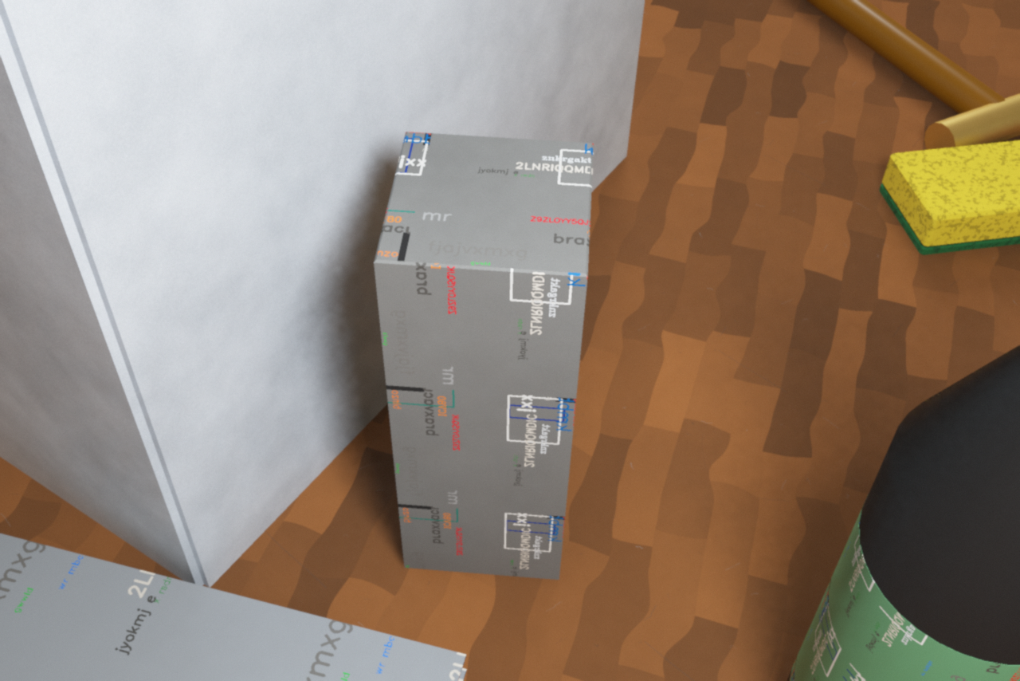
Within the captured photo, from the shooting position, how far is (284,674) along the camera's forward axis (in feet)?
1.501

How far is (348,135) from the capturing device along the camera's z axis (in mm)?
445

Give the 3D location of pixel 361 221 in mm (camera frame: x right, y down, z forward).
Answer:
(-65, -52, 480)

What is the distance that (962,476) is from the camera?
11.67 inches

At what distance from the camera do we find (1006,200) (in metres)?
0.654

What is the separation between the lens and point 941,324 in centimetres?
62.4

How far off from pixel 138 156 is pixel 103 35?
44mm

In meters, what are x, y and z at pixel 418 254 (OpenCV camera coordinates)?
(-0.031, -0.029, 0.371)

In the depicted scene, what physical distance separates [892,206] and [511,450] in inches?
14.64

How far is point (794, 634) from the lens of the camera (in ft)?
1.607

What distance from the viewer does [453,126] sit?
51.5cm

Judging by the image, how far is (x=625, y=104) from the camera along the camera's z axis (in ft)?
2.257

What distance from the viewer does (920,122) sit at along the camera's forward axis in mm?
759

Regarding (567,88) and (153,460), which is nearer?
(153,460)

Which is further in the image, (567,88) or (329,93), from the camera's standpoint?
(567,88)

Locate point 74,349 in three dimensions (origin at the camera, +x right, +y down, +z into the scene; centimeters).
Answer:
(-15.9, 0.3, 40.1)

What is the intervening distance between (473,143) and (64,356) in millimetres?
173

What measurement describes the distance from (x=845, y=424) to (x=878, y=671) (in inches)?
9.31

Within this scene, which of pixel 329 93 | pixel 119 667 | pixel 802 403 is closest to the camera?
pixel 329 93

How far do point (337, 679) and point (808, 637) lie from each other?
0.630 feet

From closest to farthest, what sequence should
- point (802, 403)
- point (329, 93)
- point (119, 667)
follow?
point (329, 93) < point (119, 667) < point (802, 403)

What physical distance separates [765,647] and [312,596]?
205 millimetres
